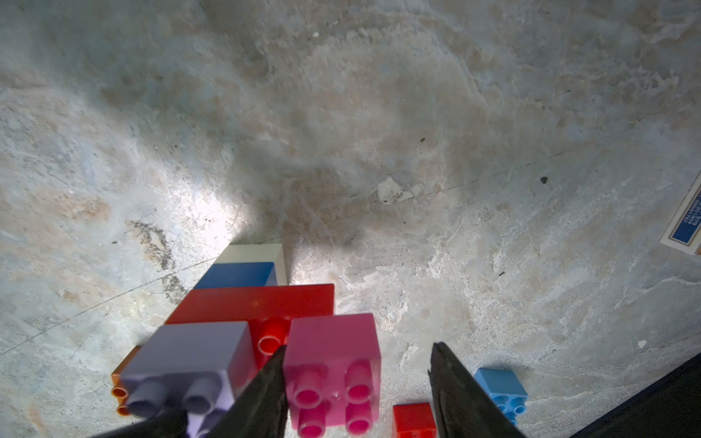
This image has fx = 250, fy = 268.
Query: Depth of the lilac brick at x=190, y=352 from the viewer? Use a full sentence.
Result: The distance from the camera to the lilac brick at x=190, y=352 is 0.084 m.
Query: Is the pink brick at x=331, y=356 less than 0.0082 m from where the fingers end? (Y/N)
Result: N.
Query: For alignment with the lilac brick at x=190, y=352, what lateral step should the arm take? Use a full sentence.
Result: With respect to the gripper tips, the lateral displacement of the lilac brick at x=190, y=352 is 0.058 m to the left.
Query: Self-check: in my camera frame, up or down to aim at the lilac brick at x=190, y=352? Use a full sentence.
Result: For the jaws to point directly at the lilac brick at x=190, y=352, the camera frame direction is up.
